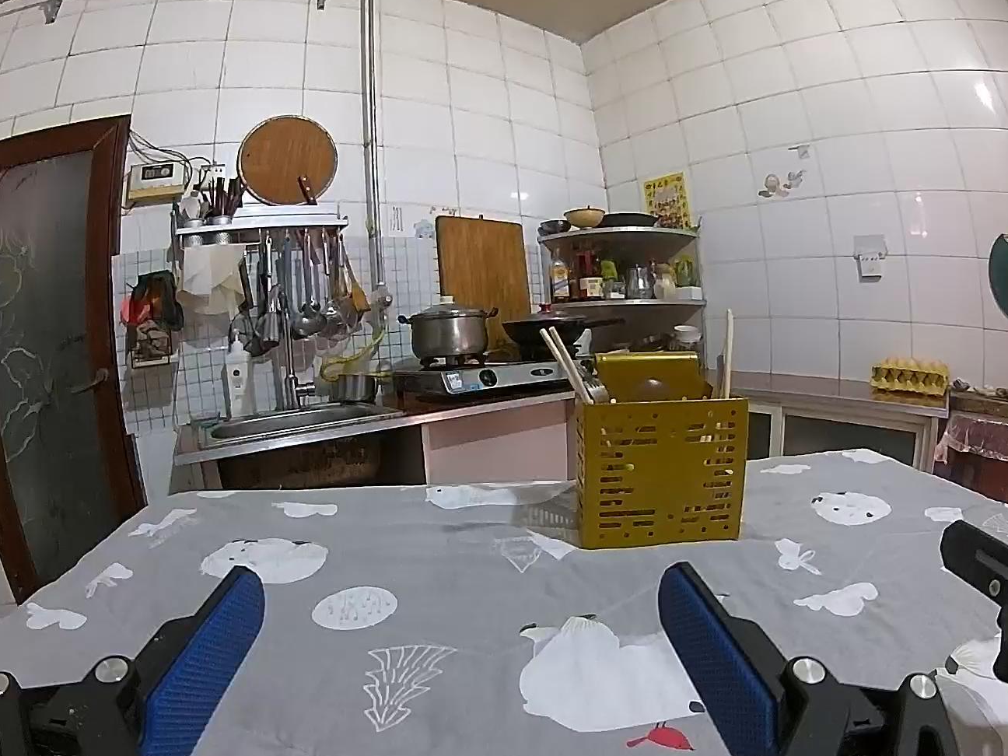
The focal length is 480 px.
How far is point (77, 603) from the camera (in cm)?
28.9
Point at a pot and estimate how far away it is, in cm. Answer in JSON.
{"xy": [447, 328], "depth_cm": 145.7}
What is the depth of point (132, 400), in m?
1.318
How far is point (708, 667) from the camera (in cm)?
7.5
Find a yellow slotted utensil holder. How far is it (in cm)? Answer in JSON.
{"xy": [663, 472], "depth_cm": 38.4}
